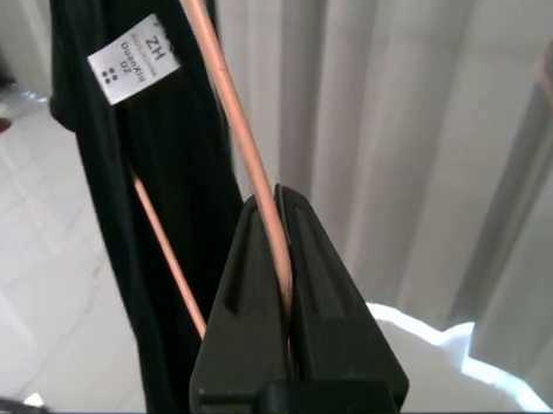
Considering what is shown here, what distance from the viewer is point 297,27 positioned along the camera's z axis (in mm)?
1094

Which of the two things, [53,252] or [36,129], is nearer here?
[53,252]

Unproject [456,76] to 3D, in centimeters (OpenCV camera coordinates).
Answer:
(39.8, -29.2, 88.2)

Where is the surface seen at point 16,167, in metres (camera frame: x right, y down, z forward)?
(-1.511, -0.230, 2.059)

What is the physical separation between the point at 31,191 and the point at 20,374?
43.34 inches

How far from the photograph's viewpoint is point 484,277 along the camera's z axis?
1088 mm

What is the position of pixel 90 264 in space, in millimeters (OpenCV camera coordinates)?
(-760, 236, 1480)

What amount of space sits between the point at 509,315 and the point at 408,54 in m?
0.739

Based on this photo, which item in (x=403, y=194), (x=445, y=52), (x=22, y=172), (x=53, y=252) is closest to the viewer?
(x=445, y=52)

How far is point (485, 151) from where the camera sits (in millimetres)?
923

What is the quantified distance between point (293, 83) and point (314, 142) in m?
0.198

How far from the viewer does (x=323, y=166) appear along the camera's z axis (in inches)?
49.37

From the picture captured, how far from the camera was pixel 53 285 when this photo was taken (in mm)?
1393

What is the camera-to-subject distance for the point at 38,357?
45.45 inches

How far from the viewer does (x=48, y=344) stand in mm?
1193

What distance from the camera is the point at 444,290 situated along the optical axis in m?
1.188

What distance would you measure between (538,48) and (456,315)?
0.777 metres

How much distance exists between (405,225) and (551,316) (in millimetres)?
407

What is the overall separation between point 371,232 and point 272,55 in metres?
0.636

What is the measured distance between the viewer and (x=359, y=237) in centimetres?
130.0

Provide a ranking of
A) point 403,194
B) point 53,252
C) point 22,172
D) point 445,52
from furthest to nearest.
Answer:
point 22,172 → point 53,252 → point 403,194 → point 445,52

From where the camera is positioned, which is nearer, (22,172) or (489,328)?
(489,328)
